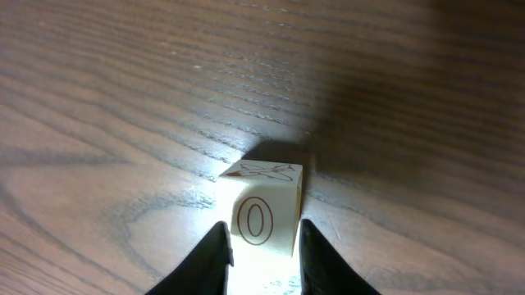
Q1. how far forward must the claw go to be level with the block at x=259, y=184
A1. approx. 1.0 cm

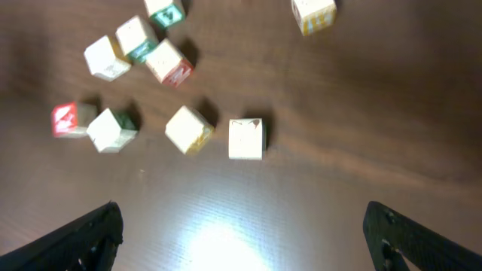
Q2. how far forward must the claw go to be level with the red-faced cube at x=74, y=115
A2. approx. 17.5 cm

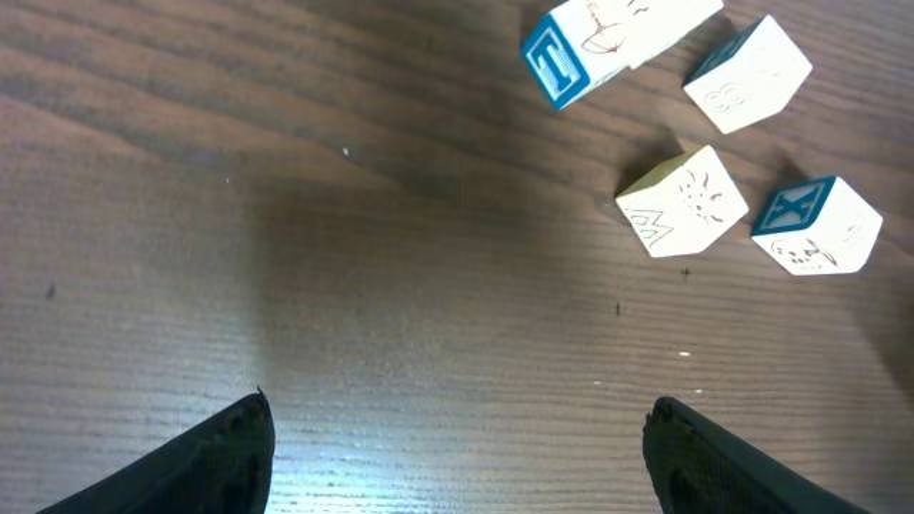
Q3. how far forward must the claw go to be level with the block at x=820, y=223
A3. approx. 10.5 cm

